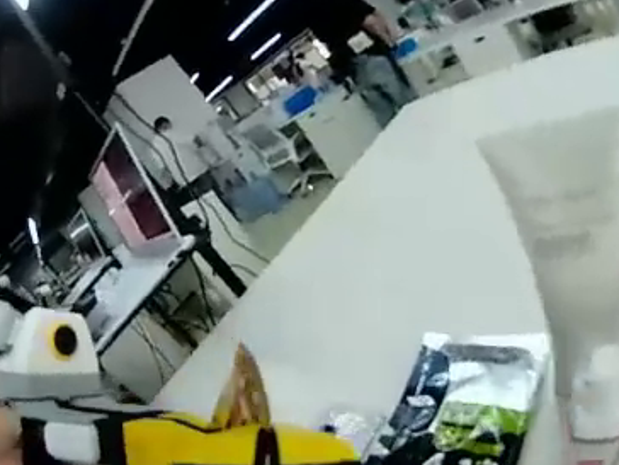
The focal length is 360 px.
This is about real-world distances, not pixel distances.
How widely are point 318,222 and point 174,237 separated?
275mm

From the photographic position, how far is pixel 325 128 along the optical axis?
291.7 centimetres

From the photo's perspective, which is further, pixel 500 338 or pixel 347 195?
pixel 347 195

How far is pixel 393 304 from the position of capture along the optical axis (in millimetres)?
375

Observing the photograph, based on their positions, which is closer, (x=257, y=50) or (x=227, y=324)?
(x=227, y=324)

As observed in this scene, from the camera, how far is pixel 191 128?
4.347 metres

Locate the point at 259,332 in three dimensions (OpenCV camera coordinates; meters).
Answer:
(-0.069, 0.141, 0.484)

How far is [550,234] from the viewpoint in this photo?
11.6cm

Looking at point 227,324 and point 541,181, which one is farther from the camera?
point 227,324

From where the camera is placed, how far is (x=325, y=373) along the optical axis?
0.341 metres

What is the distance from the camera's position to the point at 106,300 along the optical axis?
656 mm

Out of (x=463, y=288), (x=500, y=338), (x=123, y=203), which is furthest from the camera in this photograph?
(x=123, y=203)

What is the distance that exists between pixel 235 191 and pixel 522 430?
379.4cm

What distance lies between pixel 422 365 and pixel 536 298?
0.117m

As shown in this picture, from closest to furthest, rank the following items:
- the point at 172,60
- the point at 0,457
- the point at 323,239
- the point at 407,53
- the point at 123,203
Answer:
the point at 0,457 < the point at 323,239 < the point at 123,203 < the point at 407,53 < the point at 172,60

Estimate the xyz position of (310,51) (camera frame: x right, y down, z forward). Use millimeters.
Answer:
(65, -2353, 4237)

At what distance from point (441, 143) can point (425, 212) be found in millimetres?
245

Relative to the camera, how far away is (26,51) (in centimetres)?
34.5

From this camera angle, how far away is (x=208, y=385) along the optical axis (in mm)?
436

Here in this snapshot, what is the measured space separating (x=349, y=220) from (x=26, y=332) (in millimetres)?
524

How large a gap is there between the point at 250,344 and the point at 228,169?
3.819 metres

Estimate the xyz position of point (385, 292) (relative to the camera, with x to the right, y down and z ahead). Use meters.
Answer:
(0.087, 0.067, 0.400)

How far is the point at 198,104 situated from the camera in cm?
444.1
